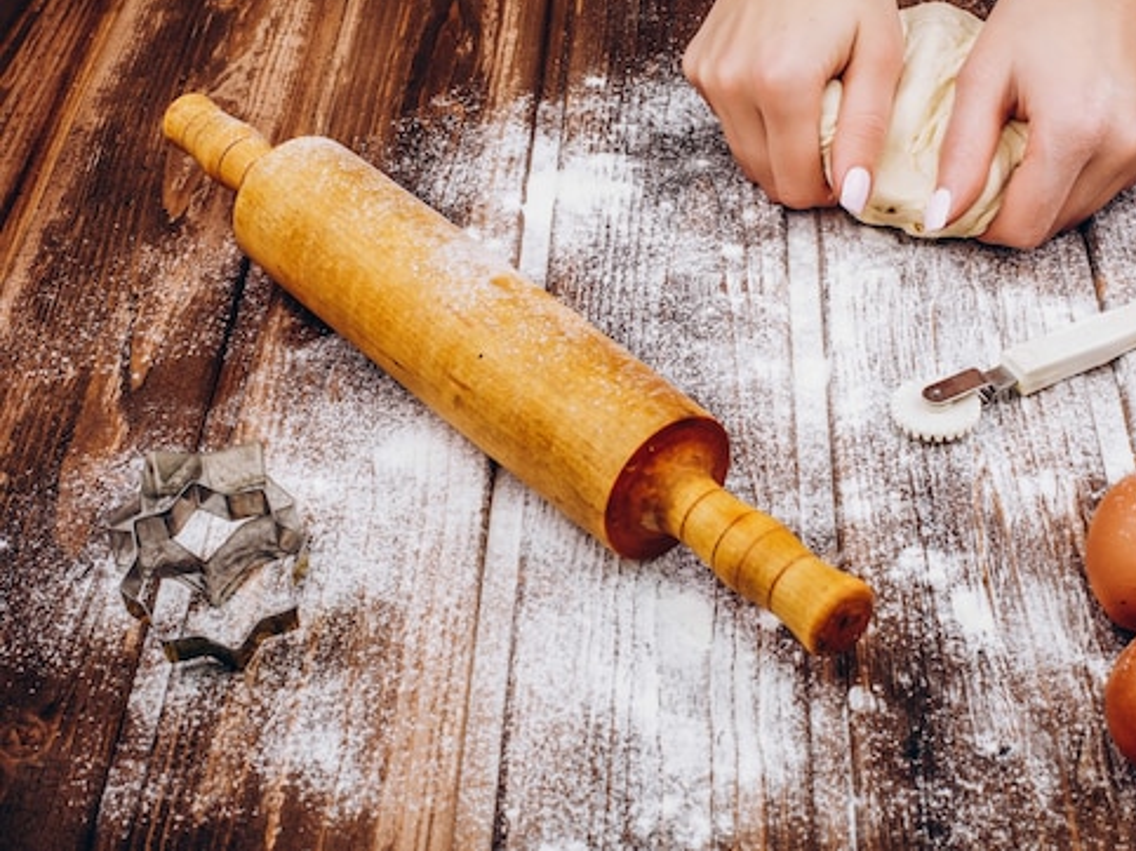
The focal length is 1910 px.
[request] Hey, how wide's the wooden rolling pin at 511,370?
(A) 5.4 cm
(B) 10.1 cm
[reply] A
[request] Wider than 20 cm? I mean the metal cookie cutter at 229,555.
(A) No
(B) Yes
[reply] A
[request] What's the depth of the wooden rolling pin at 511,370 in this frame?
(A) 126.8 cm
(B) 34.2 cm
(C) 65.9 cm
[reply] C
[request] In this image, which is closer: the pile of dough at 927,128 or the rolling pin handle at 774,570?
(A) the rolling pin handle
(B) the pile of dough
[reply] A
[request] Planning a pinch grasp on the pile of dough at 927,128: how wide is it?
(A) 9.3 cm
(B) 16.9 cm
[reply] A
[request] What gripper opening do I need for the rolling pin handle at 774,570?
(A) 1.3 cm
(B) 2.5 cm
[reply] B
[request] Give me the depth of the metal cookie cutter at 229,555.
(A) 185.0 cm
(B) 111.4 cm
(C) 67.1 cm
(D) 40.4 cm
[reply] C
